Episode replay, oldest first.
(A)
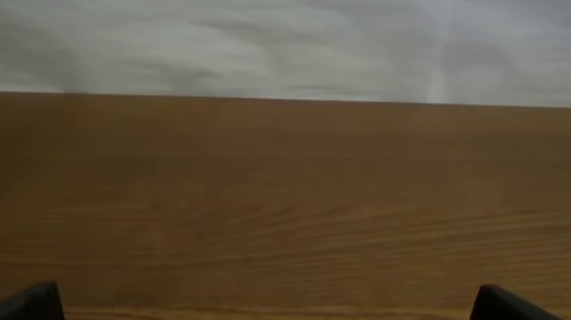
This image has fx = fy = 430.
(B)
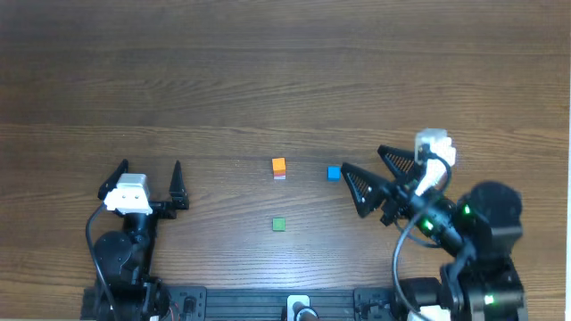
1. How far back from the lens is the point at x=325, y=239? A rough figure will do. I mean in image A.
About 0.38 m
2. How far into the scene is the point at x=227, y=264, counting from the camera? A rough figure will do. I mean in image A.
About 0.34 m
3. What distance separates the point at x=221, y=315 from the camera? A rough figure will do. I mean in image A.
About 0.30 m
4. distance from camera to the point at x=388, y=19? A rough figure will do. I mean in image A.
About 0.59 m
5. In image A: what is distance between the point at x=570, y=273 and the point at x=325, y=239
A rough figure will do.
About 0.20 m
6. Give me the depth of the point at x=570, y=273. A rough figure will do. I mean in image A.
About 0.36 m
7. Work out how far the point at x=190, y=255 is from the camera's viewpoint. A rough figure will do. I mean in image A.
About 0.35 m
